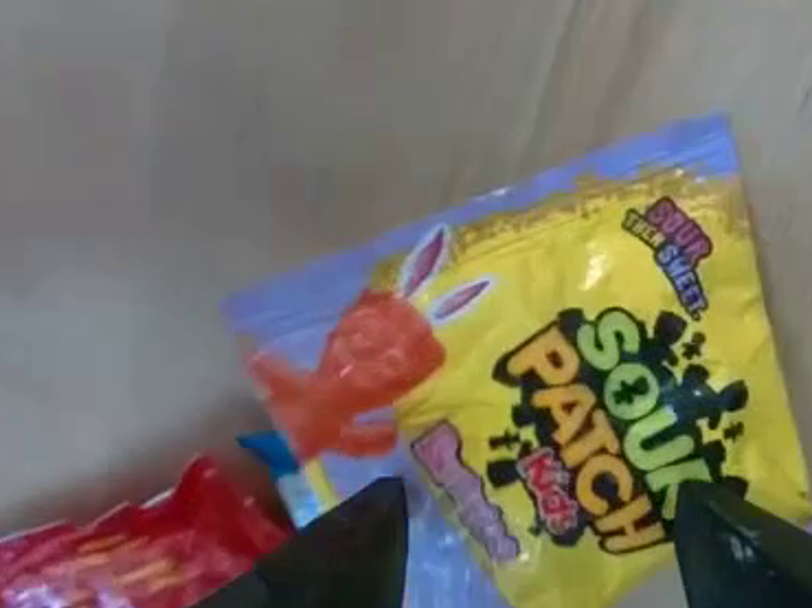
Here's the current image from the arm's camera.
After rotating this photo by 180 degrees, is the yellow candy packet seen at (x=624, y=431) to the left or right of the red packet seen at (x=108, y=573)? Format: JSON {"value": "left"}
Would the red packet seen at (x=108, y=573) have to shift left in the image to move horizontally toward the yellow candy packet seen at (x=624, y=431)? Format: JSON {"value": "no"}
